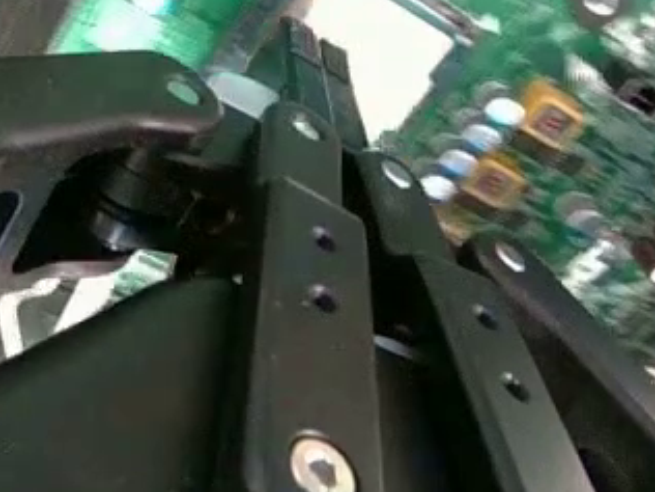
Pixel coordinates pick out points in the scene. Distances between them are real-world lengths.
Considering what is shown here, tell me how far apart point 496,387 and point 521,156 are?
0.104 meters

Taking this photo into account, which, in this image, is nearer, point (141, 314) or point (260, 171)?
point (141, 314)

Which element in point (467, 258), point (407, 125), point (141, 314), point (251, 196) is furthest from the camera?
point (407, 125)

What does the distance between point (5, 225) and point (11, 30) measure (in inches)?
3.00

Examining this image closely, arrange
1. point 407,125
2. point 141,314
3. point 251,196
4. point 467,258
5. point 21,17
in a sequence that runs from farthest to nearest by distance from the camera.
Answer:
point 407,125, point 21,17, point 467,258, point 251,196, point 141,314

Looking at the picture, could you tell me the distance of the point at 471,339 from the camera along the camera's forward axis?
0.094 meters

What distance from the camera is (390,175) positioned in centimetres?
13.0

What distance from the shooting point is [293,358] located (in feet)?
0.249

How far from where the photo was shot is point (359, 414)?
0.245 feet

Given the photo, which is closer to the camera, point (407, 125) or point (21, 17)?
point (21, 17)

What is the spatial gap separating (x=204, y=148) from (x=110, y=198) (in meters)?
0.015

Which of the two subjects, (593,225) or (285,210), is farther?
(593,225)

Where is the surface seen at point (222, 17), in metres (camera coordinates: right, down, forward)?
(-0.021, -0.046, 0.161)

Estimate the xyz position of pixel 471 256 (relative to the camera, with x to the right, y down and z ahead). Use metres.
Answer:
(0.021, 0.001, 0.126)

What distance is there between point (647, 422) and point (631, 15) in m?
0.094

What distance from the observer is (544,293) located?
123mm

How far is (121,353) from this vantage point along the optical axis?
7.5cm

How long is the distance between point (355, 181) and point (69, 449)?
0.231 ft

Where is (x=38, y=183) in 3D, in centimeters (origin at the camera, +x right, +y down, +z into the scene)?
(-3.4, -0.7, 9.4)

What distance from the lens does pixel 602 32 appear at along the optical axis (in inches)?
6.66

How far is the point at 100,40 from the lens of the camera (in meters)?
0.162

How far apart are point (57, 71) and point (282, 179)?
3.1 centimetres

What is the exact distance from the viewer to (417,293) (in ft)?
0.336
